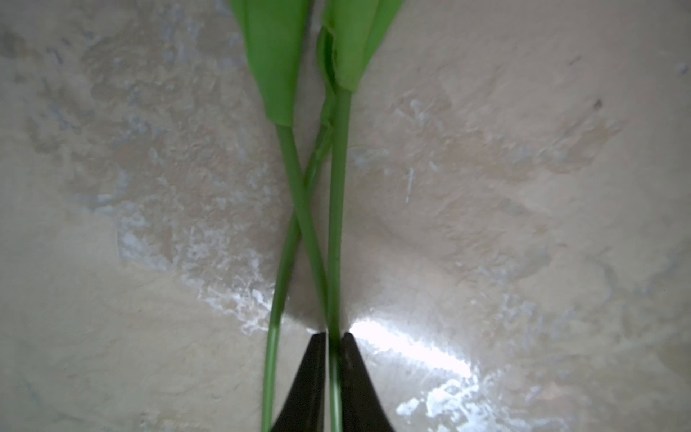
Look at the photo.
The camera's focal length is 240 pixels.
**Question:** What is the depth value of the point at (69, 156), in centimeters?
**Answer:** Somewhere near 9.0 cm.

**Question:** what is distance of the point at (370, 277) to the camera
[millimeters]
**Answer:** About 97 mm.

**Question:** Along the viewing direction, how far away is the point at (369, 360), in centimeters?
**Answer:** Roughly 10.6 cm from the viewpoint.

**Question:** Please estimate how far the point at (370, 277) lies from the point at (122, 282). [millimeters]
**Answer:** roughly 104 mm

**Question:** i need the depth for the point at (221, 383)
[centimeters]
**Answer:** It's roughly 11.3 cm from the lens.

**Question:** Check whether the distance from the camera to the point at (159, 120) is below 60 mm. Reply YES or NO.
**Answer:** NO.

